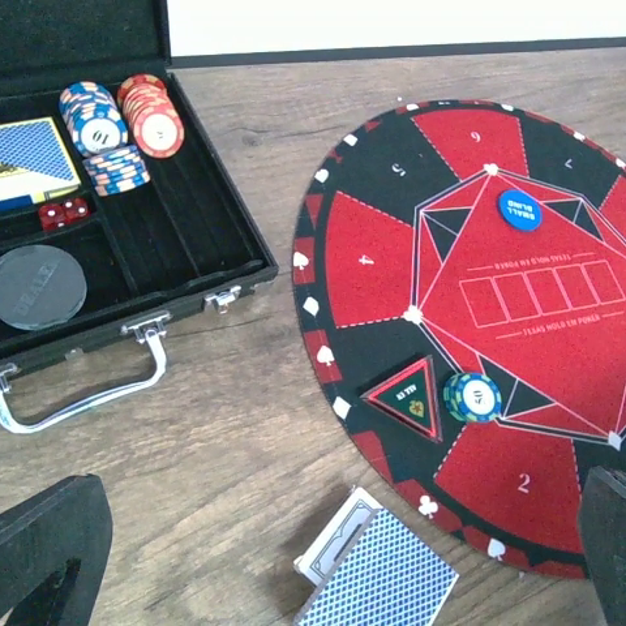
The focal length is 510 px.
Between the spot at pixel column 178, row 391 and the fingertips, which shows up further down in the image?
The fingertips.

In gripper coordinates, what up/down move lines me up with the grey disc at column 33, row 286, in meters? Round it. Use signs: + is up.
-0.05

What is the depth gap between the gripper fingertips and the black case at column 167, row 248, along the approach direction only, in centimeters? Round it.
30

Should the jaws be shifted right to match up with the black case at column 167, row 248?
Nope.

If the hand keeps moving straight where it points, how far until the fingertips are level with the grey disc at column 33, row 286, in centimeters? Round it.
24

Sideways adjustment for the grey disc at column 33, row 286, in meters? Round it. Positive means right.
-0.21

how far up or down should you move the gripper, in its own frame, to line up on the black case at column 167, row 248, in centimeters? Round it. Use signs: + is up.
-4

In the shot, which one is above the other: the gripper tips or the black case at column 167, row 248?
The black case at column 167, row 248.

